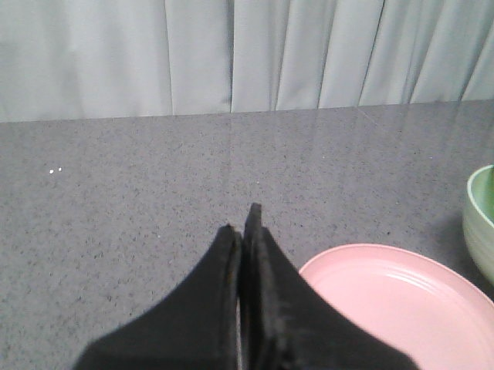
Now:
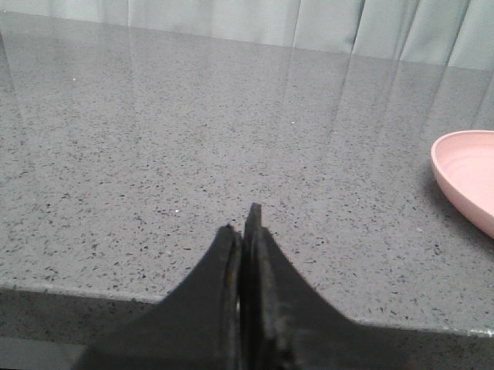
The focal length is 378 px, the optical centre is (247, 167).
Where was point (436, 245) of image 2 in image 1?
out of view
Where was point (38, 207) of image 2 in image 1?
out of view
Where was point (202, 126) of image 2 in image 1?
[77, 307]
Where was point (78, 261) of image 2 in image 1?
out of view
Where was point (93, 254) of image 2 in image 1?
out of view
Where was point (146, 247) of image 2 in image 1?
out of view
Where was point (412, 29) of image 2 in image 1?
[281, 81]
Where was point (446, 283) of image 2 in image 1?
out of view
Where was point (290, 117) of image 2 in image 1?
[170, 256]
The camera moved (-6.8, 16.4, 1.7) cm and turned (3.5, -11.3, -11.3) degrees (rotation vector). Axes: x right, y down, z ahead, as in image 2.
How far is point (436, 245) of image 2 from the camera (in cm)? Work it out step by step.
Match in image 1: out of view, so can't triangulate
Depth by eye ≈ 23.3 cm
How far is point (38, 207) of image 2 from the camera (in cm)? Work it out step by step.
Match in image 1: out of view, so can't triangulate
Depth by eye ≈ 22.4 cm
